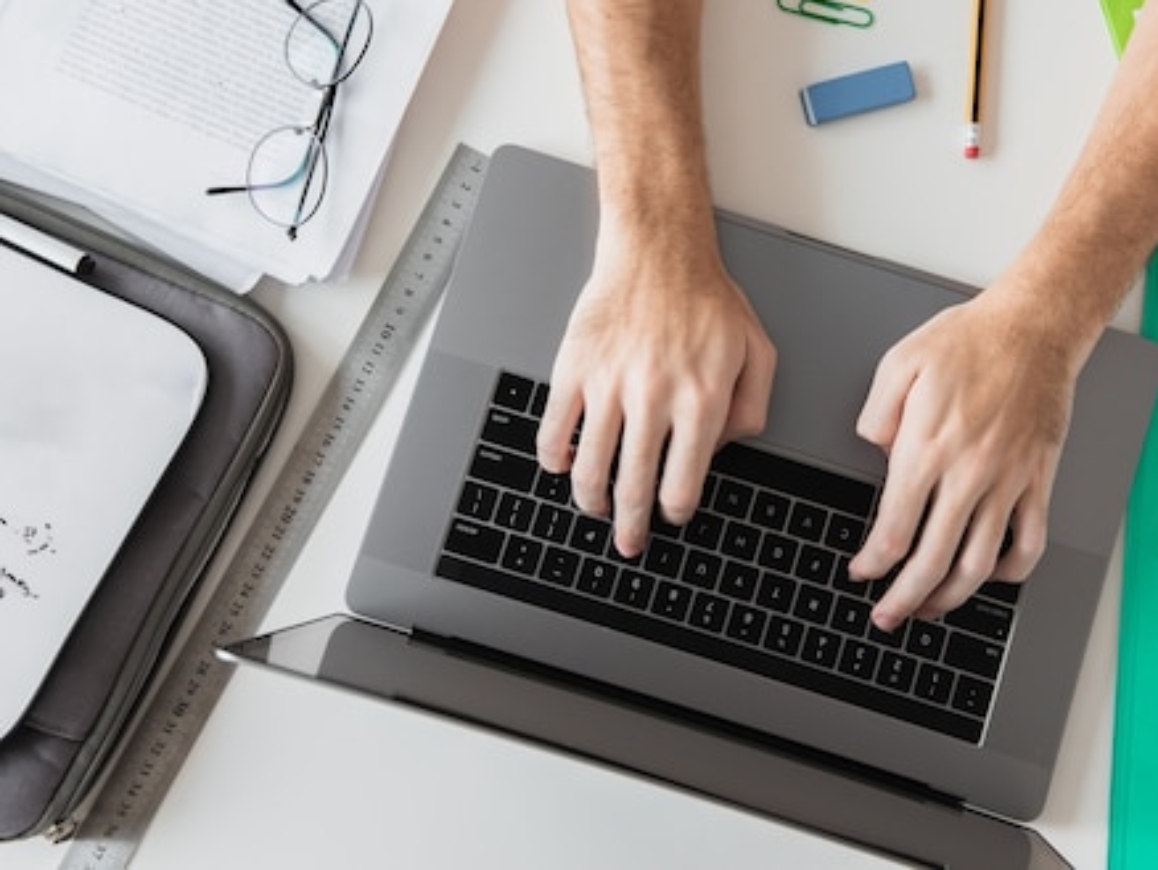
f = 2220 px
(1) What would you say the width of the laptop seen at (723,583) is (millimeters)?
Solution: 342 mm.
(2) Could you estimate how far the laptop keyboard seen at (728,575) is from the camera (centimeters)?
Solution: 106.6 cm.
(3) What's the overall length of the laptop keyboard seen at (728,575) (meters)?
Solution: 0.271 m.
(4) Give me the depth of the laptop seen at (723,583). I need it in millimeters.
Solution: 1066 mm.
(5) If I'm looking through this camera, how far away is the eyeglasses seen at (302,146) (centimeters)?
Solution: 111.1 cm.
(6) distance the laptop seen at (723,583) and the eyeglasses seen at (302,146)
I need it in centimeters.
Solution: 30.2 cm.
